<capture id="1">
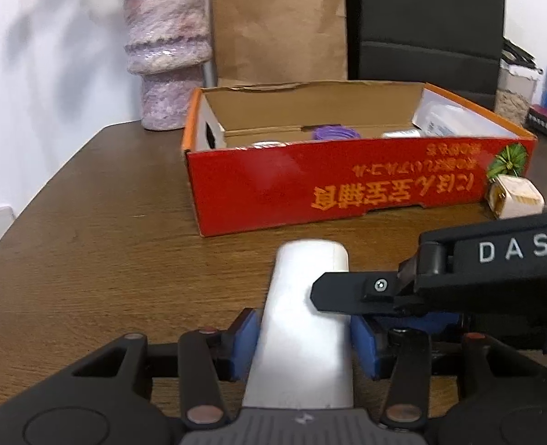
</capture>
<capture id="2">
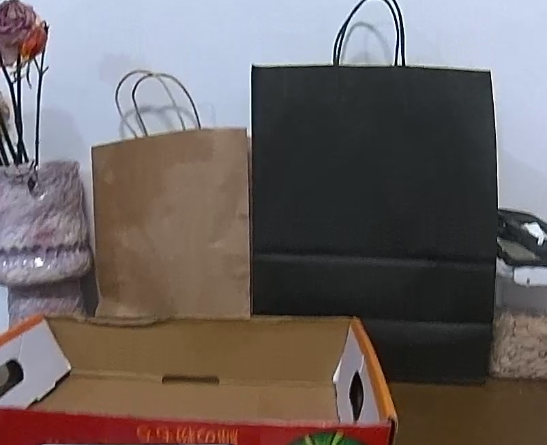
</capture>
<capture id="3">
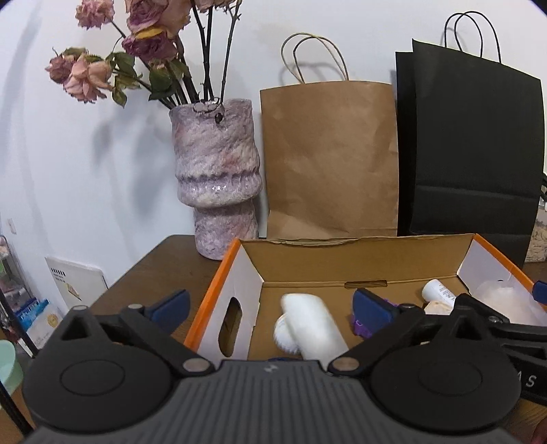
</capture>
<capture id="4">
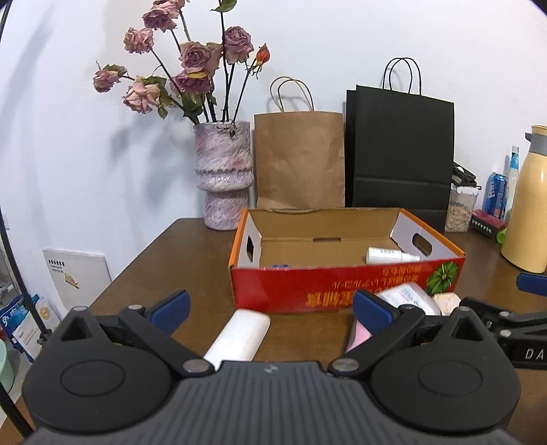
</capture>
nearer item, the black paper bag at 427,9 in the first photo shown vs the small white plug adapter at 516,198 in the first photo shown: small white plug adapter
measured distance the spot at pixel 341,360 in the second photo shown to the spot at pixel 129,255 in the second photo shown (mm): 285
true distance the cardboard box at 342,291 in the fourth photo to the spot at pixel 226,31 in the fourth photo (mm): 467
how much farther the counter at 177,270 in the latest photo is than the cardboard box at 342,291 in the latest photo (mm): 112
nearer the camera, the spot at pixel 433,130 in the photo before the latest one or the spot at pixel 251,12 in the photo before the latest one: spot at pixel 433,130 in the photo before the latest one
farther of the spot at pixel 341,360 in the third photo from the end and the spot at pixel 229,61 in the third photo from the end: spot at pixel 229,61 in the third photo from the end
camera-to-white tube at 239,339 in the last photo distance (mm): 247
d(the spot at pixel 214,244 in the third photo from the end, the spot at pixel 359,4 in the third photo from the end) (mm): 351
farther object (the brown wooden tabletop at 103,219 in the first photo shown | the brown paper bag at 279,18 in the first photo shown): brown paper bag
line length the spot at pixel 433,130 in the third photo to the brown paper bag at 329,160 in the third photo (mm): 157
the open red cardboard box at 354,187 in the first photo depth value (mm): 255
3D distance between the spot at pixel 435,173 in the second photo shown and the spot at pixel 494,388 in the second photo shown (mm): 230
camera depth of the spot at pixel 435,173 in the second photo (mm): 497
